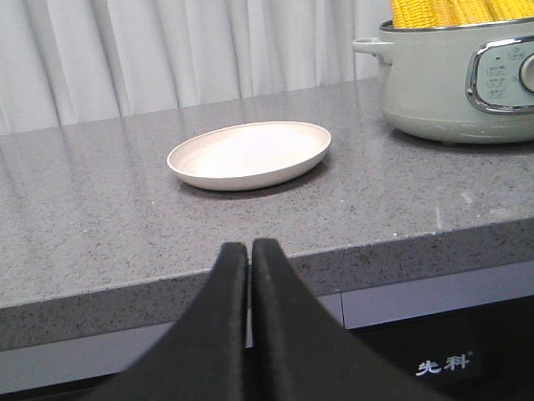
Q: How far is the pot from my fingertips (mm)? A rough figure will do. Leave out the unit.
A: 440
